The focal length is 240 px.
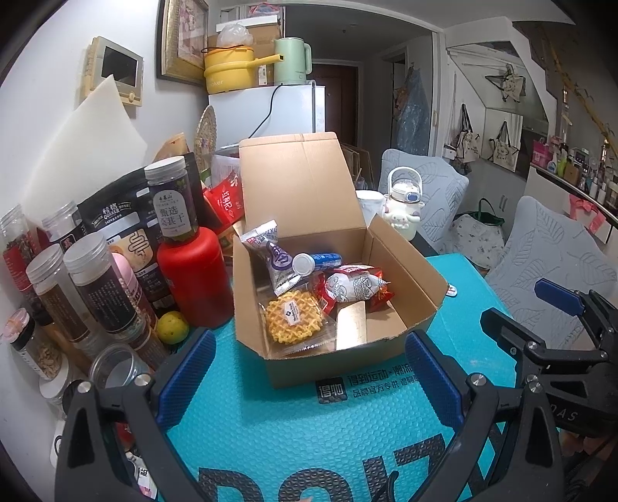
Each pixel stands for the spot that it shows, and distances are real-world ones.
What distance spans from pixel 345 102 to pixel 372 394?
157.05 inches

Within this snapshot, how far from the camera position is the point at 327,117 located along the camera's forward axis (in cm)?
330.6

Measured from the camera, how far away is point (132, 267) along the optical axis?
30.9 cm

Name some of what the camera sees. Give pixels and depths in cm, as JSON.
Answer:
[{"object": "purple-white packet", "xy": [270, 251], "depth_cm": 37.7}, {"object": "red bottle", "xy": [192, 274], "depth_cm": 30.3}, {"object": "yellow waffle pack", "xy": [294, 321], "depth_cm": 32.1}, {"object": "red-white bag", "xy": [353, 288], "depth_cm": 36.1}, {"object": "gold bar", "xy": [350, 324], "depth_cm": 33.4}, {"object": "yellow ball", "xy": [174, 328], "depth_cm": 32.4}]

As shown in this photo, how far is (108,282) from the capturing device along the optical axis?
0.18 metres

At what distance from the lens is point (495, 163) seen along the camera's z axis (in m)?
1.64

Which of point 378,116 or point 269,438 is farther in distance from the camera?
point 378,116

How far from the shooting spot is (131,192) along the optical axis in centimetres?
28.8

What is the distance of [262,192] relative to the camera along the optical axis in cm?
44.0

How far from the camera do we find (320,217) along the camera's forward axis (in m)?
0.45

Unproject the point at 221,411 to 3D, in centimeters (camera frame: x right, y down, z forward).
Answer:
(-11.5, 19.9, 25.5)

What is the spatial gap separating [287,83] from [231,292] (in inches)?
35.90

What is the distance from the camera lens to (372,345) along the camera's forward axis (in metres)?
0.26

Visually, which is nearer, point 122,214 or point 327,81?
point 122,214

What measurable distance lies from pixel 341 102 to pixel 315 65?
76.6cm

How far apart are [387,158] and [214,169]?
0.67 metres

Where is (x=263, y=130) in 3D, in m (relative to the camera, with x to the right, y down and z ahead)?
(-0.191, -0.566, 0.903)

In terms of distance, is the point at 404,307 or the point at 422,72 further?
the point at 422,72
